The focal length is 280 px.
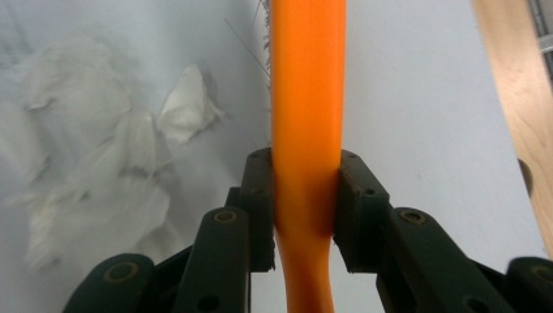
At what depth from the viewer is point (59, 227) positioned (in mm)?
138

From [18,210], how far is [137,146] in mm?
63

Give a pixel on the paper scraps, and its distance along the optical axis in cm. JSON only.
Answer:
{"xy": [98, 171], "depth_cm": 14.8}

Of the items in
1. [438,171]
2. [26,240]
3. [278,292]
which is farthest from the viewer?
[438,171]

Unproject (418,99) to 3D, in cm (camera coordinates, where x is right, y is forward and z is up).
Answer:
(10.6, 21.1, 4.2)

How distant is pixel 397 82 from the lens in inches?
8.10

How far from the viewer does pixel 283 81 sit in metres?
0.08

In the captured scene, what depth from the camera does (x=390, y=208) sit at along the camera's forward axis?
0.248 feet

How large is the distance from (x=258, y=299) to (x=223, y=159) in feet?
0.29

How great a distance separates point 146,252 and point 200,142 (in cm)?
6.7

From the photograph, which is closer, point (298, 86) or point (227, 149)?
point (298, 86)

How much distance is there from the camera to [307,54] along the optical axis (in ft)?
0.27

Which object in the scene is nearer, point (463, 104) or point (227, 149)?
point (227, 149)

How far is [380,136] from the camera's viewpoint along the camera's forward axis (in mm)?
201

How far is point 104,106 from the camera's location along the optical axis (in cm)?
14.4

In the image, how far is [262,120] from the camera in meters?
0.17

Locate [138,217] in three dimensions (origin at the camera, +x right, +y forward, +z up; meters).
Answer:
(-0.075, 0.154, -0.033)

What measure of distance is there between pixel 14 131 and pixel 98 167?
1.56 inches
